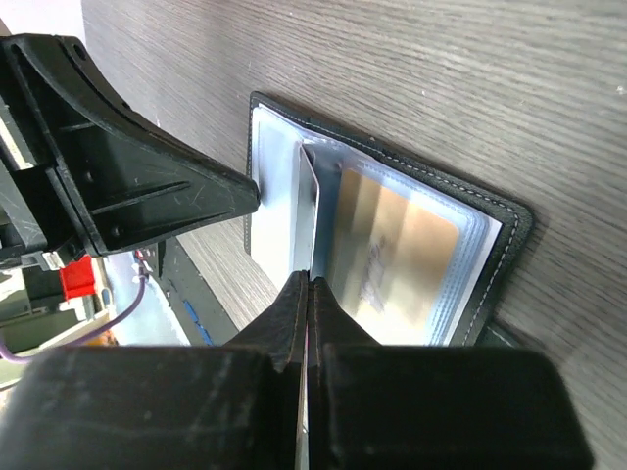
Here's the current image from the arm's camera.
Operator: When you look at this picture and think about how far things are from the camera, which would you say is nearer, pixel 209,238 or pixel 172,334?
Robot: Pixel 209,238
Operator: Which of pixel 393,32 or pixel 64,245 is the shorter distance from the camera?
Robot: Pixel 393,32
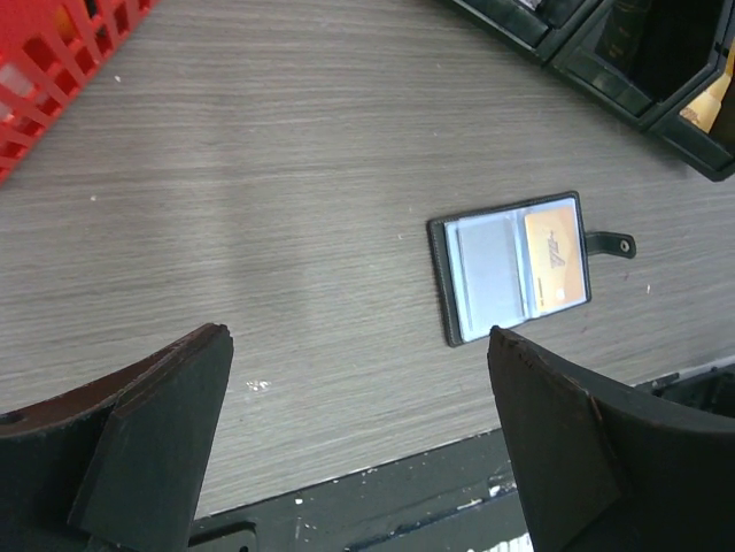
Operator: When you look at this picture and think about how far things are from the camera, which would you say is nearer, pixel 469,488 or pixel 502,346?
Robot: Pixel 502,346
Operator: Which of pixel 176,238 or pixel 656,451 is the shorter distance from the camera?
Robot: Pixel 656,451
